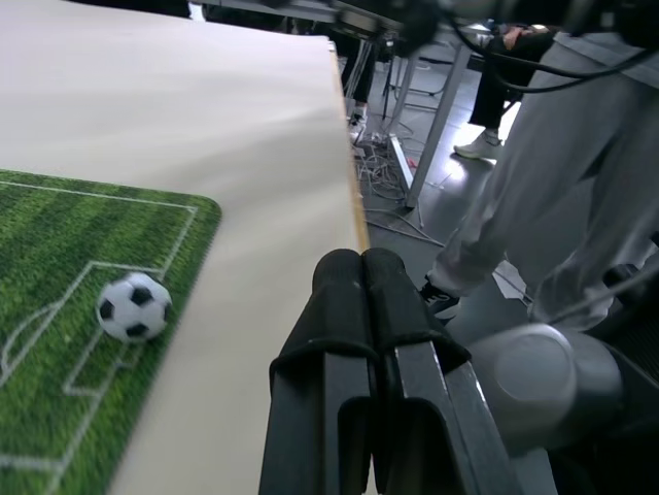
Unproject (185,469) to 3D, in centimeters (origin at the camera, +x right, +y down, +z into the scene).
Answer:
(-4.1, 6.3, 11.5)

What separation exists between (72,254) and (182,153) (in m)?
0.111

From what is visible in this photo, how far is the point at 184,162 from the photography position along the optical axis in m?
0.256

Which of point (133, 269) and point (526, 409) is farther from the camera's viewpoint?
point (526, 409)

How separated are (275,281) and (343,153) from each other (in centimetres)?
14.9

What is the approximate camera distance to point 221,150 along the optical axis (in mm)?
277

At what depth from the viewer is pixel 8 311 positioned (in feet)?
0.487

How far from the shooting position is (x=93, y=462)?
0.112 metres

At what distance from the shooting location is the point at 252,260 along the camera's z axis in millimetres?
191

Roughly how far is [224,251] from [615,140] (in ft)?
2.640

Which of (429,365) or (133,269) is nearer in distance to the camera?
(429,365)

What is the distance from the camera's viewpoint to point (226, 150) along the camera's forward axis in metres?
0.278

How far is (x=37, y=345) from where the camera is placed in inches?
5.47

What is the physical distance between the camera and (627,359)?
31.3 centimetres

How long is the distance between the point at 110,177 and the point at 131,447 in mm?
166

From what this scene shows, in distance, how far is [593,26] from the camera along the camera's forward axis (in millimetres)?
299

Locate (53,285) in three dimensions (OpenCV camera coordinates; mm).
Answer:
(-111, 14, 162)

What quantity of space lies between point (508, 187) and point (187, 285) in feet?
2.658

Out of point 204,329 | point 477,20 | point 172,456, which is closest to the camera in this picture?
point 172,456

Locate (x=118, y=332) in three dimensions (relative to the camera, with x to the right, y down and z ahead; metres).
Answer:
(-0.073, 0.029, 0.140)

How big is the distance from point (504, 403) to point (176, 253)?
276 mm

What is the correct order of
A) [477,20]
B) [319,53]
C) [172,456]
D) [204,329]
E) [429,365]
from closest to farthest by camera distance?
[429,365], [172,456], [204,329], [477,20], [319,53]

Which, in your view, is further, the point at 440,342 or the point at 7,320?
the point at 7,320
